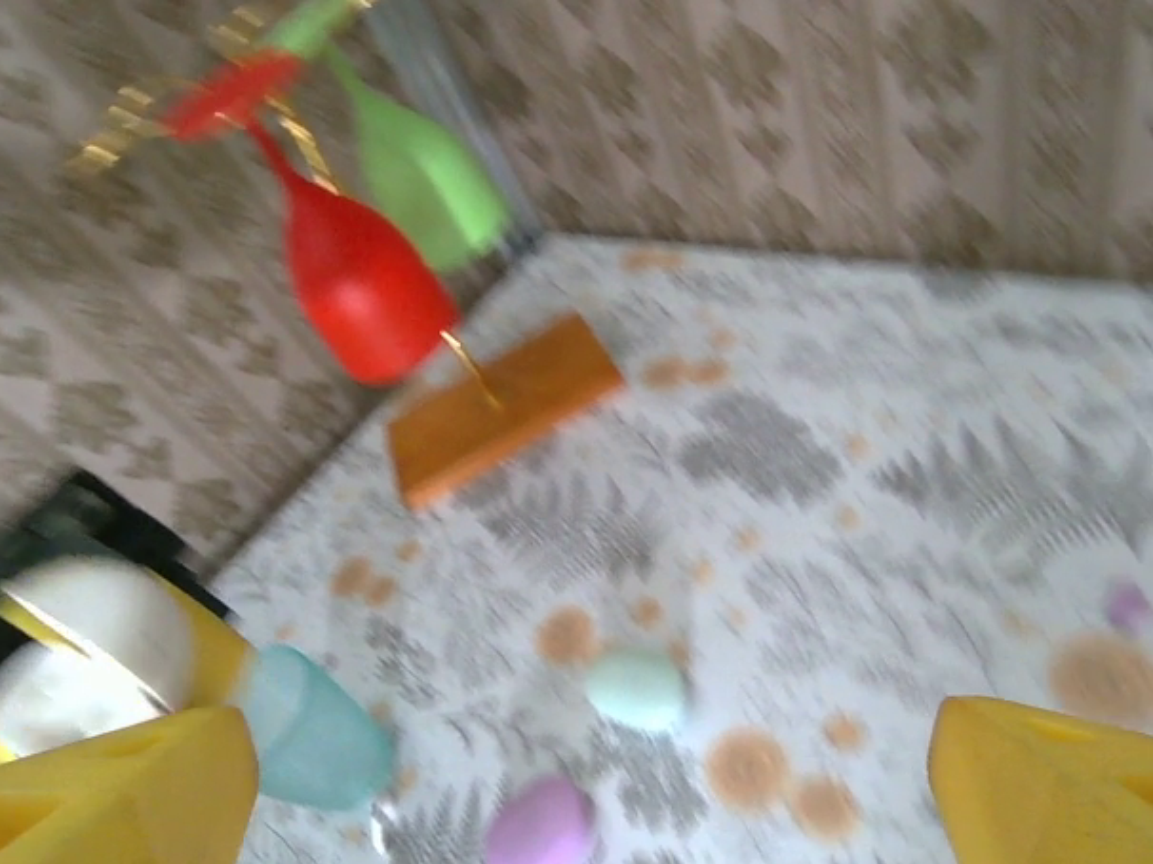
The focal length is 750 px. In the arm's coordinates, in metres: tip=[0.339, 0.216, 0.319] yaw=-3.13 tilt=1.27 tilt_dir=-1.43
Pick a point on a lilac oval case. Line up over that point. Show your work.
Lilac oval case: pixel (543, 836)
Going straight down, the gripper lands: below the image
Offset right in the image: about -0.142 m
Offset up in the image: about 0.095 m
Image right, in the arm's axes = (cos(yaw), sin(yaw)) = (cos(-3.13), sin(-3.13)) = (-1.000, -0.012)
Image up, in the arm's axes = (-sin(yaw), cos(yaw)) = (0.012, -1.000)
Move = offset right * image right + offset up * image up = -0.142 * (-1.000, -0.012) + 0.095 * (0.012, -1.000) = (0.143, -0.093) m
Goal = tip + move = (0.339, 0.216) + (0.143, -0.093) = (0.482, 0.123) m
Distance to move = sqrt(0.143^2 + (-0.093)^2) = 0.171 m
Lined up before the move (within 0.02 m)? 0.171 >= 0.02, so no
